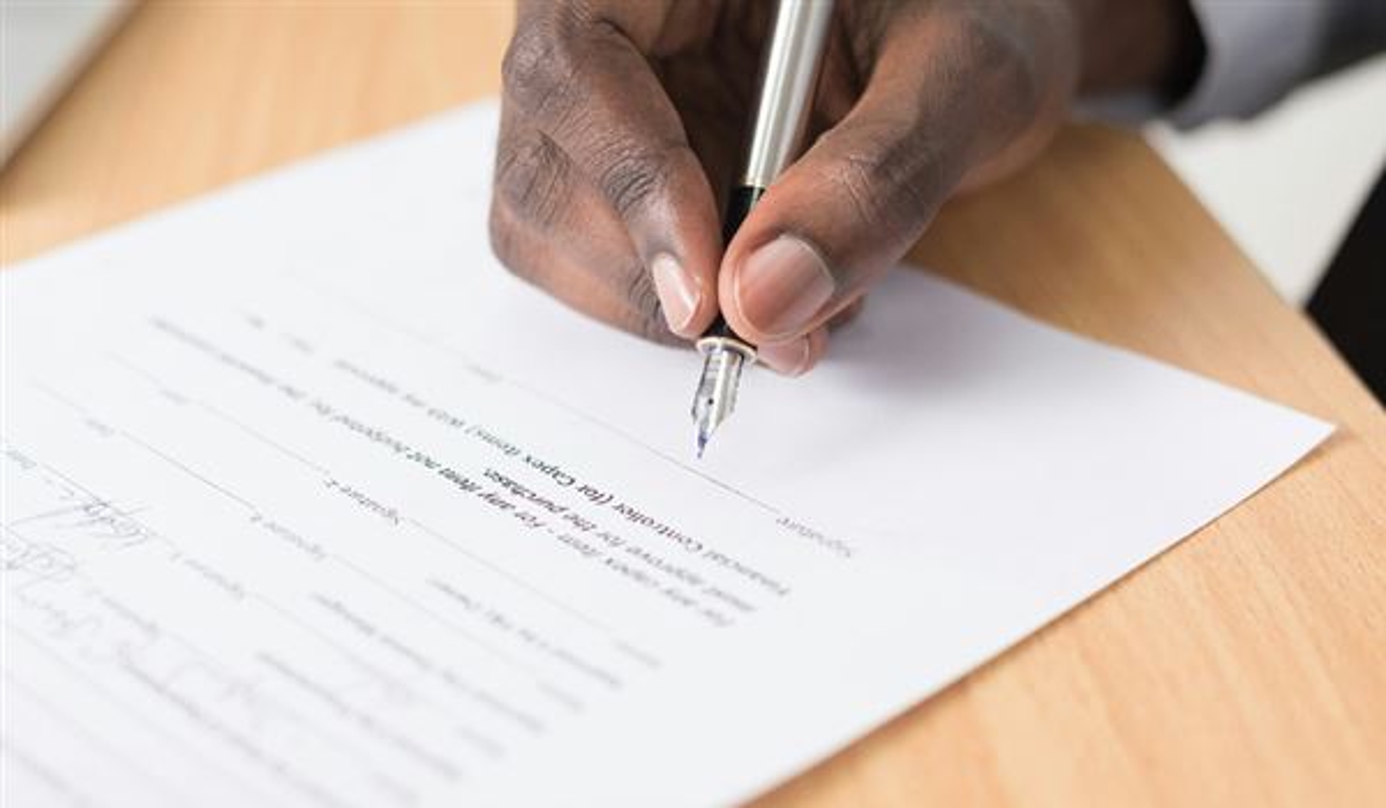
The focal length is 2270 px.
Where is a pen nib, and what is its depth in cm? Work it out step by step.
Pixel: (717, 384)
Endpoints: (698, 455), (731, 340)
Span in the image = √((731 − 698)² + (455 − 340)²) = 120 px
Real span ≈ 2.1 cm
Depth = focal length × real span ÷ span in the image = 2270 × 2.1 ÷ 120 = 39.7 cm
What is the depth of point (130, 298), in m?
0.43
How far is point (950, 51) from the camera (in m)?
0.43
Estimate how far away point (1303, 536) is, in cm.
38.9
